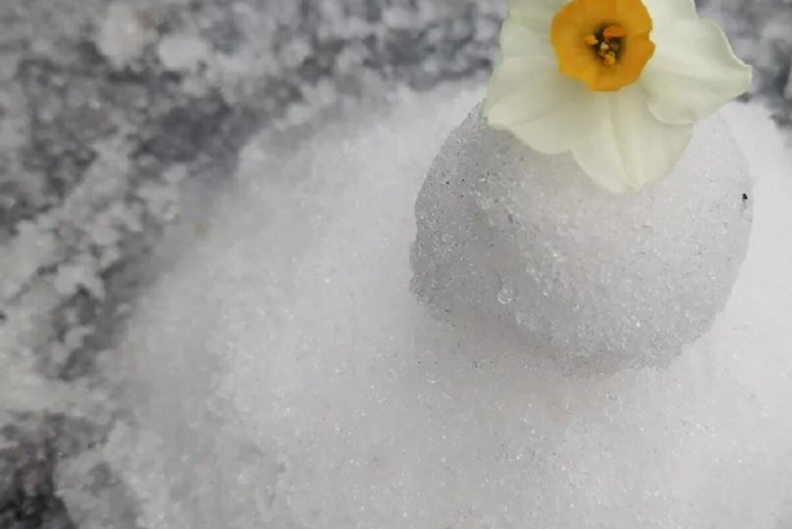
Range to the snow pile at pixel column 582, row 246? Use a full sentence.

In this image, the depth of the snow pile at pixel column 582, row 246 is roughly 25.6 cm.

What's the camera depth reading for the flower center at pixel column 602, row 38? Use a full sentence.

The distance from the camera to the flower center at pixel column 602, row 38 is 23.4 cm.

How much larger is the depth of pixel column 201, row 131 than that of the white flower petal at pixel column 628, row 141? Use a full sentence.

Depth-wise, pixel column 201, row 131 exceeds the white flower petal at pixel column 628, row 141 by 10.5 cm.

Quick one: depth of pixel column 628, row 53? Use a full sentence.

Judging by eye, pixel column 628, row 53 is 23.3 cm from the camera.

